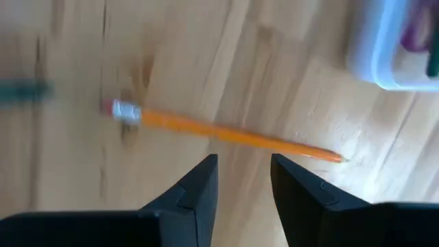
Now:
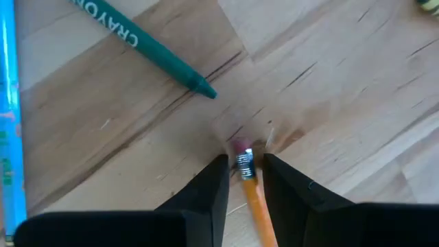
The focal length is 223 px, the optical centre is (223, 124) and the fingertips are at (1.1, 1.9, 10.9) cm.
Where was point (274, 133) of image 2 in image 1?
[130, 79]
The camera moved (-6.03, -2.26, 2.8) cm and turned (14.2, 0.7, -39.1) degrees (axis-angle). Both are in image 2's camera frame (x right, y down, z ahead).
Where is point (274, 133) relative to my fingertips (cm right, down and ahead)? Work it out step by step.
In image 1: (130, 79)
Lens distortion: small
Without the rotation = (130, 79) rotated by (-14.2, -0.7, 39.1) degrees = (161, 84)
Shift in x = 161 - 274 = -113 px
Pixels from centre = 161 - 223 = -62 px
Depth = (focal length * move right - pixels from centre * move ahead) / shift = (223 * (-6.03) - (-62) * 2.8) / (-113) = (-1344.69 - (-173.6)) / (-113) = -1171.09 / (-113) = 10.4 cm
Right of the camera = (x - centre x) * depth / focal length = (274 - 223) * 10.4 / 223 = 2.4 cm
Down from the camera = (y - centre y) * depth / focal length = (133 - 124) * 10.4 / 223 = 0.4 cm
From the fingertips = (right, down, depth) - fingertips = (2.4, 0.4, 10.4) - (1.1, 1.9, 10.9) = (1.3, -1.5, -0.5) cm
Is that point where the fingertips would close? maybe
